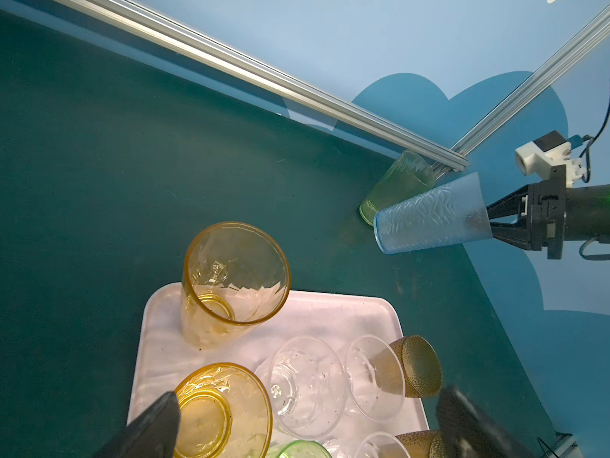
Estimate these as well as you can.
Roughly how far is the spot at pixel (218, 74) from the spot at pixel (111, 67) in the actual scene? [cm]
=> Best guess: 16.3 centimeters.
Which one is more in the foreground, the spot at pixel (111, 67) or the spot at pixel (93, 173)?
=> The nearer one is the spot at pixel (93, 173).
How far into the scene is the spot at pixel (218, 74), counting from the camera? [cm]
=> 49.8 centimeters from the camera.
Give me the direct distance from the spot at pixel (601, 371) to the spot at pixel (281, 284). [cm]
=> ~72.7 centimeters
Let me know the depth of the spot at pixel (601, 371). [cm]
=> It's roughly 49.5 centimeters from the lens.
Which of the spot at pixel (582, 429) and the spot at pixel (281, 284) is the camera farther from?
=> I think the spot at pixel (582, 429).
